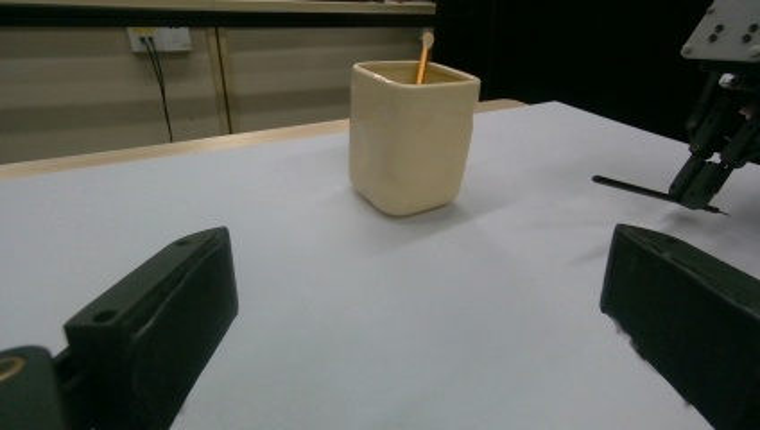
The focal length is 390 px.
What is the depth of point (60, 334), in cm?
20.5
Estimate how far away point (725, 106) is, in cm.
30.7
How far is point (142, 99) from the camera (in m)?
1.228
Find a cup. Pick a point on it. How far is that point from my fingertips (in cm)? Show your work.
Where the fingertips would meet: at (416, 237), depth ≈ 11.2 cm
Cup: at (409, 129), depth ≈ 27.5 cm
Forward = object depth − fingertip depth = 27.5 − 11.2 = 16.3 cm
Right of the fingertips ≈ 1.1 cm
Down from the fingertips ≈ -6.7 cm
Total distance = √(forward² + right² + down²) = √(16.3² + 1.1² + (-6.7)²) = 17.7 cm
